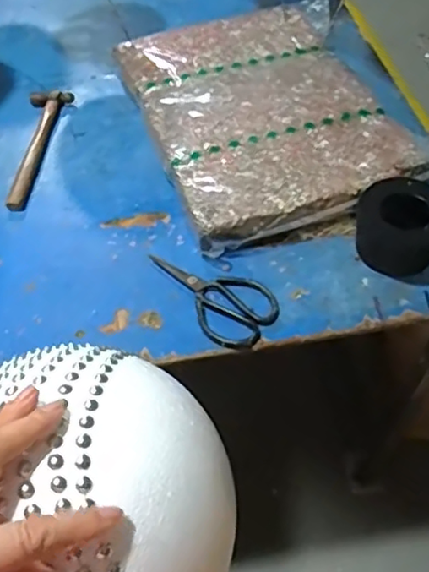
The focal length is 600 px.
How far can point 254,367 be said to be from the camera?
1.302 metres

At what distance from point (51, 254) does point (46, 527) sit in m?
0.621

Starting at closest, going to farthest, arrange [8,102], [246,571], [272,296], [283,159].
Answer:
[272,296], [283,159], [8,102], [246,571]

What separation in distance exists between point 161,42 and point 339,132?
42.6 cm

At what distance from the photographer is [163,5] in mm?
1316

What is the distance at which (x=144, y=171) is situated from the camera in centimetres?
95.3

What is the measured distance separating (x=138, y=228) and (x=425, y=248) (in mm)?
395

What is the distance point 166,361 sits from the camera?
73.8cm

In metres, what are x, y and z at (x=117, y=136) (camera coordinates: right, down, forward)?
(-0.164, -0.254, 1.010)

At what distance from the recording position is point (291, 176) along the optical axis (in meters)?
0.846

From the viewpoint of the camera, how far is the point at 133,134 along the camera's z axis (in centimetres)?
101.3

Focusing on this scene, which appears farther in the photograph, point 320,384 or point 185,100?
point 320,384

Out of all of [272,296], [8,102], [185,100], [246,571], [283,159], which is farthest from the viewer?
[246,571]

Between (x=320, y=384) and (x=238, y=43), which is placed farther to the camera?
(x=320, y=384)

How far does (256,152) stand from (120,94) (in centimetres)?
36.0

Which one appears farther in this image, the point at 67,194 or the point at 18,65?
the point at 18,65

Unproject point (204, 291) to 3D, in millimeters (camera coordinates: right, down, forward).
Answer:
(-13, 6, 790)

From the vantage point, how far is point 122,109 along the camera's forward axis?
1059 millimetres

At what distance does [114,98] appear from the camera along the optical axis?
1094 millimetres

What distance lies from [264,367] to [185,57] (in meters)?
0.653

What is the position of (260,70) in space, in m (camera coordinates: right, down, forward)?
(0.079, -0.370, 1.022)

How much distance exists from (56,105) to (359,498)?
100.4 centimetres

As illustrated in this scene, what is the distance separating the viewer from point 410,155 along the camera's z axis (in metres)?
0.876
